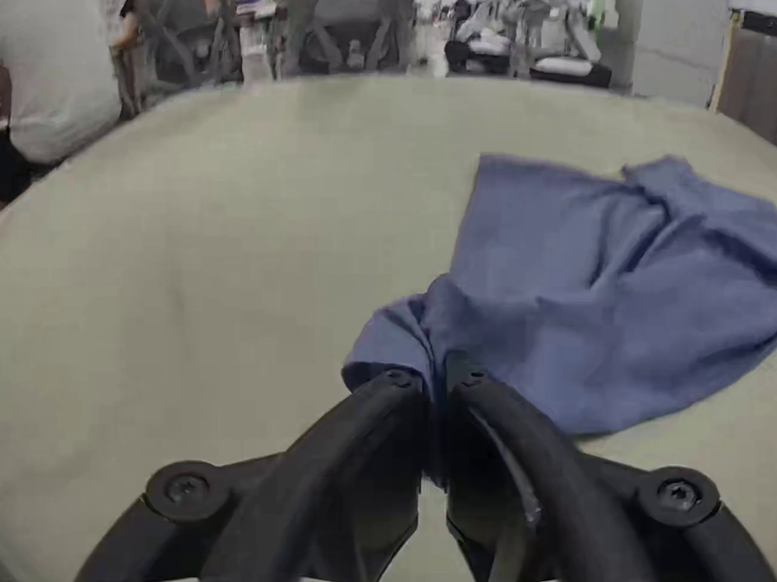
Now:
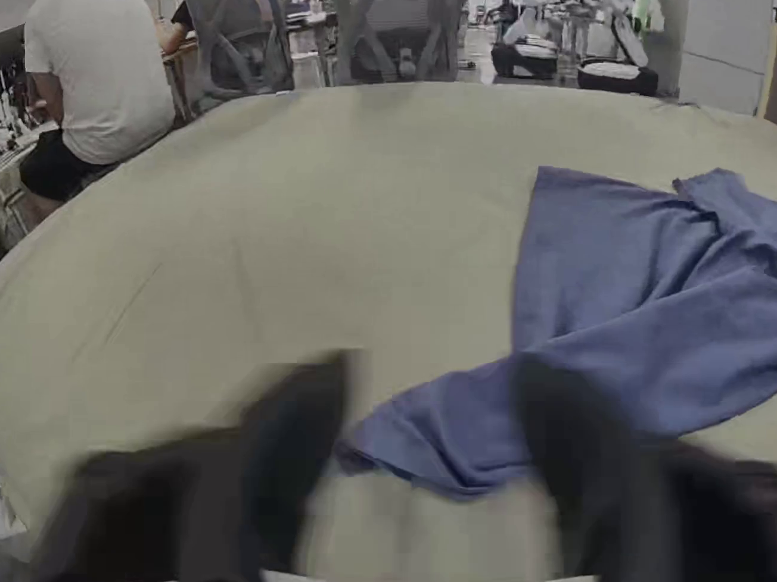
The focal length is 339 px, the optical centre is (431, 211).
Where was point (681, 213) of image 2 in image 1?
[630, 199]
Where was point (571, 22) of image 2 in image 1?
[525, 18]
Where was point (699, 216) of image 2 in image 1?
[649, 202]
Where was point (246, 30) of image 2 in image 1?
[193, 23]
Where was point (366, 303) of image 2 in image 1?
[302, 294]
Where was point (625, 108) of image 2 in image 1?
[575, 100]
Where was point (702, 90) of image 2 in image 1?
[654, 85]
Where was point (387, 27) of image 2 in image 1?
[335, 20]
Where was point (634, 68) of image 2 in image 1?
[587, 63]
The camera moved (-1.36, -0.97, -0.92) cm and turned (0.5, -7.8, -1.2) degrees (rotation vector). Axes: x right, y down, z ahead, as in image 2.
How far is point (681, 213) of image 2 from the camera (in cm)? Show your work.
Same point in image 1: (630, 199)
Lens distortion: too large to triangulate
Estimated depth ~ 33.2 cm
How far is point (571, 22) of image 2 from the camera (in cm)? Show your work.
Same point in image 1: (525, 18)
Lens distortion: too large to triangulate
Estimated depth ~ 310.1 cm
